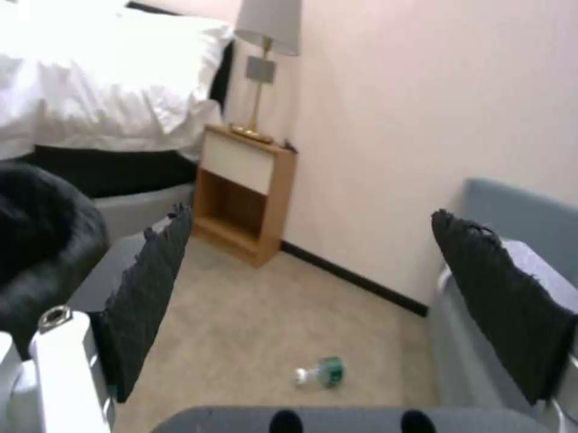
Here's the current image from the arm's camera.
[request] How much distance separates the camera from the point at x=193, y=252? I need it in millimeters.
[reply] 1353 mm
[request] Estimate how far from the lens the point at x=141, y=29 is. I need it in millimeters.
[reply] 1516 mm
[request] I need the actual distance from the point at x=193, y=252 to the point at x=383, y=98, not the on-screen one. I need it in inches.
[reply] 42.8 in
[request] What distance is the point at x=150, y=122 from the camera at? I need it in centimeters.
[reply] 111.0 cm
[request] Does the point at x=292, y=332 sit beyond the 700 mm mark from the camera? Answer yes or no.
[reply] yes
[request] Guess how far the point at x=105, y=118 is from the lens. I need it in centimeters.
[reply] 94.2 cm
